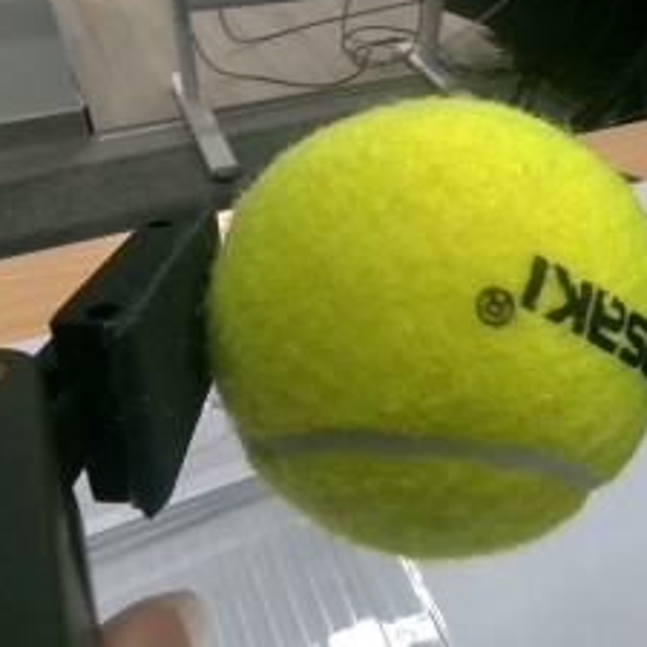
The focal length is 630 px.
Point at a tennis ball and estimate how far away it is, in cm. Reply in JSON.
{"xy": [438, 300], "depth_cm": 7.7}
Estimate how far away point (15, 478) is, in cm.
5.9
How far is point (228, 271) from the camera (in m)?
0.091
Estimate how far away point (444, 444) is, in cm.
8.0
